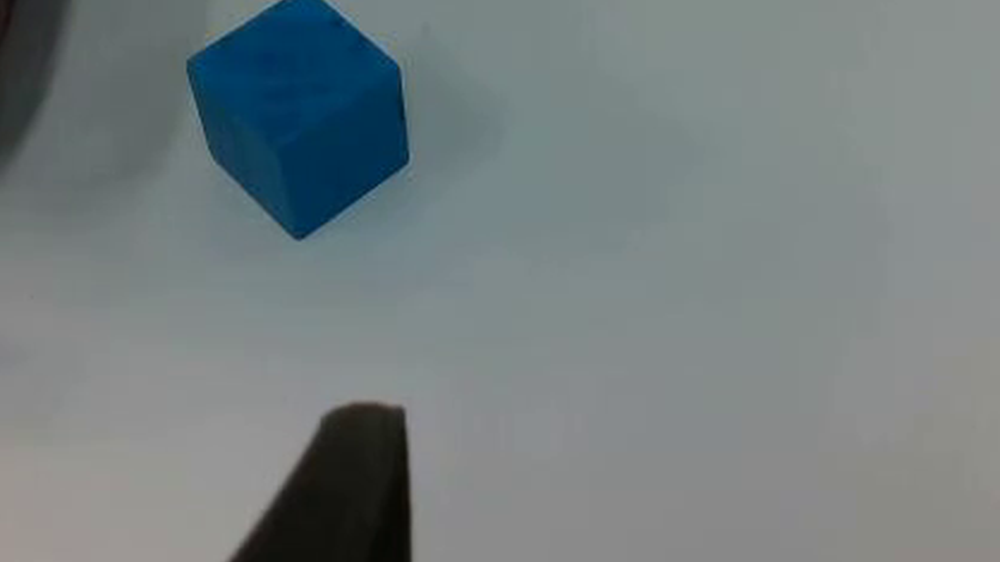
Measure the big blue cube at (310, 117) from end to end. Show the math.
Actual size ≈ 6.7 cm
Edge pixels: (241, 25), (366, 192)
Size in the image = √((366 − 241)² + (192 − 25)²) = 209 px
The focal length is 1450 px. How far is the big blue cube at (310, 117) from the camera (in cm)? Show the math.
Distance = focal length × actual size ÷ size in the image = 1450 × 6.7 ÷ 209 = 46.5 cm
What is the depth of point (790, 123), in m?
0.495
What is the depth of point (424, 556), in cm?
39.9
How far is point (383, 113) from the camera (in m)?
0.458
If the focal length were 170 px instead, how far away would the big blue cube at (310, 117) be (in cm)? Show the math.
Distance = focal length × actual size ÷ size in the image = 170 × 6.7 ÷ 209 = 5.4 cm
